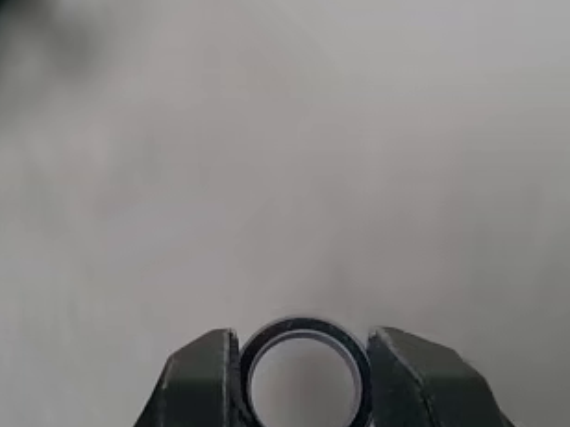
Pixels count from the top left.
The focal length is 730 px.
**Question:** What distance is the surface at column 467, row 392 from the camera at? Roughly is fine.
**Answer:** 77 millimetres.

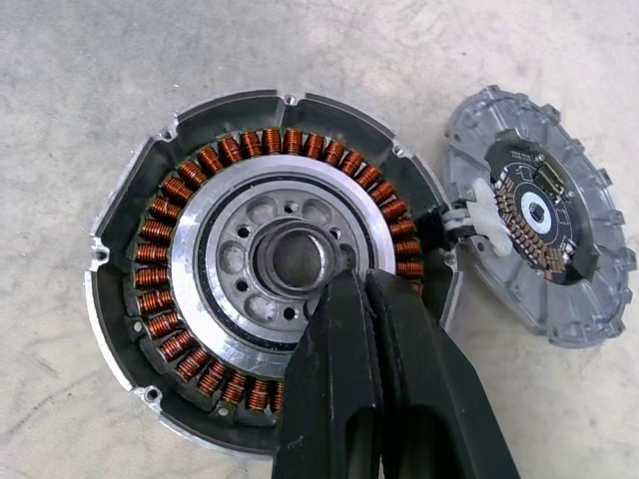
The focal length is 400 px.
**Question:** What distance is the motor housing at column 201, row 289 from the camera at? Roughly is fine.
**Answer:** 93 millimetres.

